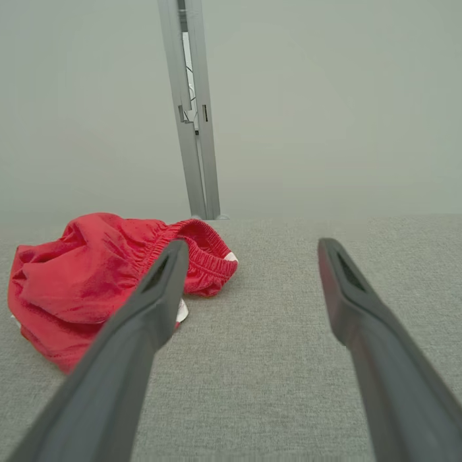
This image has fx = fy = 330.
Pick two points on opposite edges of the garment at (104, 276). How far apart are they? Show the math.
True size ≈ 18.3 cm
Endpoints: (19, 322), (205, 223)
Size in pixels = sqrt((205 - 19)^2 + (322 - 223)^2) = 211 px
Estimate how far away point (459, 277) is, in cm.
33.2
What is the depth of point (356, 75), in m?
0.647
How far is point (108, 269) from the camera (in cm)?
25.8
